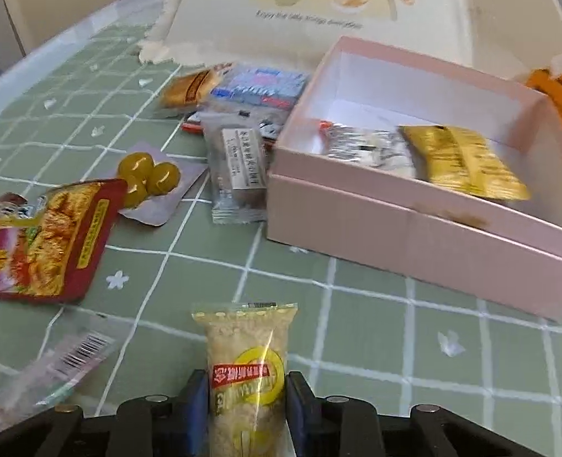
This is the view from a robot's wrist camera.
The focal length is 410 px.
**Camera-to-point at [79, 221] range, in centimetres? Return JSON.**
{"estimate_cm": 23.8}

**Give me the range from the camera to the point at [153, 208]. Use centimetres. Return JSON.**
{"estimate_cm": 27.1}

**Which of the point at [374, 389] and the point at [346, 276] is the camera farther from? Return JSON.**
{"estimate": "point at [346, 276]"}

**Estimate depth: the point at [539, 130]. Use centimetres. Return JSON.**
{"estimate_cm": 31.0}

